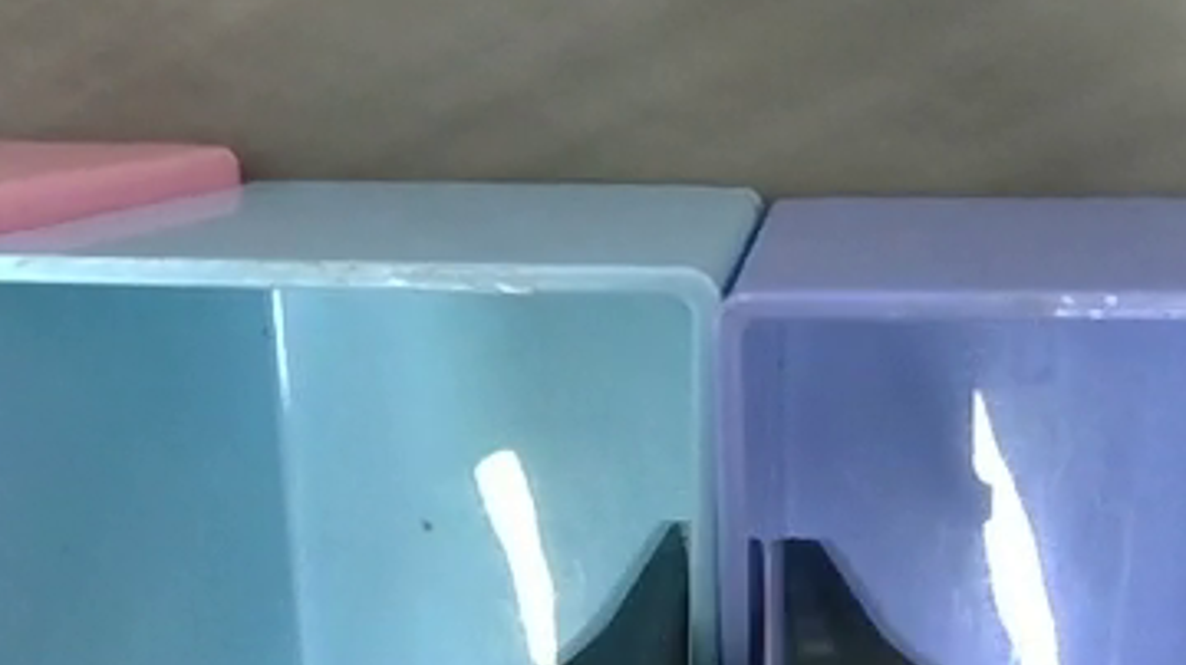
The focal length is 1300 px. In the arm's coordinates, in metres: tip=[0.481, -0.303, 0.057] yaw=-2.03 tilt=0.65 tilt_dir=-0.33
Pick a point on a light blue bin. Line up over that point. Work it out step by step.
Light blue bin: at (291, 469)
Going straight down, the gripper lands at: (744, 554)
Offset right in the picture ≈ -0.073 m
Offset up in the picture ≈ -0.004 m
Picture right, in the arm's axes = (cos(yaw), sin(yaw)) = (cos(-2.03), sin(-2.03)) = (-0.443, -0.896)
Picture up, in the arm's axes = (-sin(yaw), cos(yaw)) = (0.896, -0.443)
Move = offset right · picture right + offset up · picture up = -0.073 · (-0.443, -0.896) + (-0.004) · (0.896, -0.443) = (0.029, 0.067) m
Target = tip + move = (0.481, -0.303) + (0.029, 0.067) = (0.510, -0.236) m
Distance to move = √(0.029² + 0.067²) = 0.073 m
Lined up to begin with (within 0.02 m)? 0.073 ≥ 0.02, so no
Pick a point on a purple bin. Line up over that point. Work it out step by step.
Purple bin: at (1154, 469)
Going straight down, the gripper lands at: (744, 554)
Offset right in the picture ≈ 0.055 m
Offset up in the picture ≈ -0.001 m
Picture right, in the arm's axes = (cos(yaw), sin(yaw)) = (cos(-2.03), sin(-2.03)) = (-0.443, -0.896)
Picture up, in the arm's axes = (-sin(yaw), cos(yaw)) = (0.896, -0.443)
Move = offset right · picture right + offset up · picture up = 0.055 · (-0.443, -0.896) + (-0.001) · (0.896, -0.443) = (-0.025, -0.049) m
Target = tip + move = (0.481, -0.303) + (-0.025, -0.049) = (0.456, -0.352) m
Distance to move = √((-0.025)² + (-0.049)²) = 0.055 m
Lined up to begin with (within 0.02 m)? 0.055 ≥ 0.02, so no
